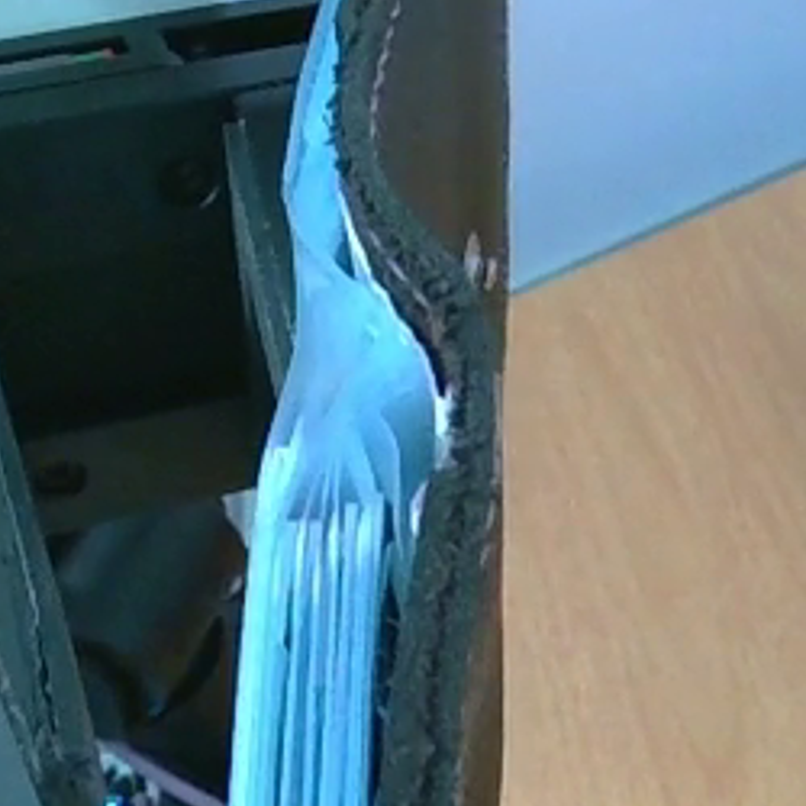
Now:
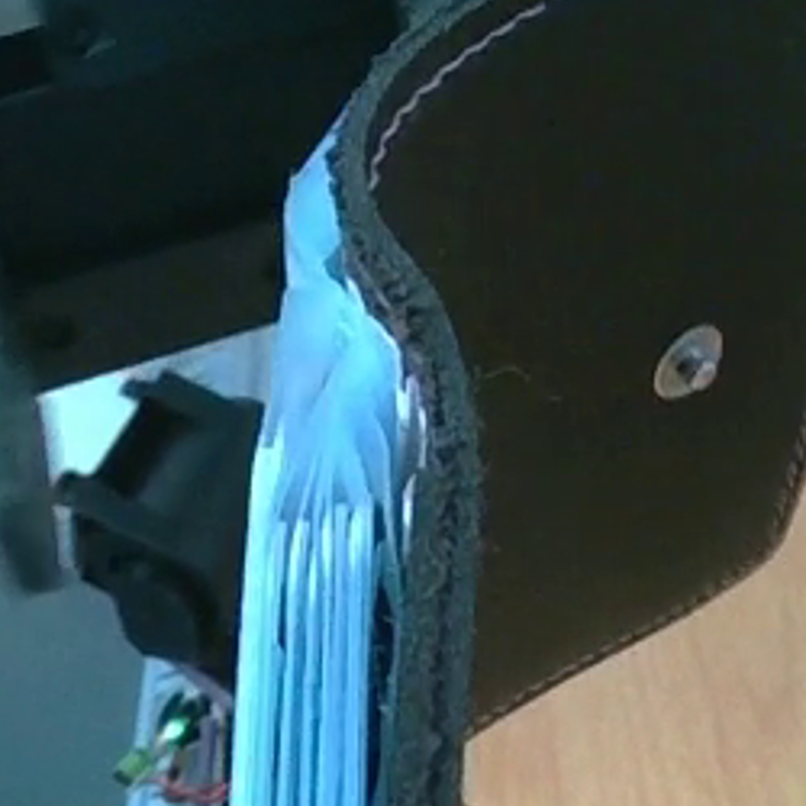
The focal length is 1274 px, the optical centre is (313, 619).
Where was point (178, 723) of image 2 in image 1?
[112, 800]
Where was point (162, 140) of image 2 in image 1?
moved
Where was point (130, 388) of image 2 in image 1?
hidden
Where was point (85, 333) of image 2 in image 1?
moved
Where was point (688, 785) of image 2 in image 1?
out of view
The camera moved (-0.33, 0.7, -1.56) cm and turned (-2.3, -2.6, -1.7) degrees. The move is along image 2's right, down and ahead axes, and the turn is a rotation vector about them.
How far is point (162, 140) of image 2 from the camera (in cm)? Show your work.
In image 1: it moved, so can't triangulate
Depth by eye ≈ 18.8 cm
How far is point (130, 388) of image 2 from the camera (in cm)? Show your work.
In image 1: hidden, so can't triangulate
Depth by eye ≈ 45.5 cm
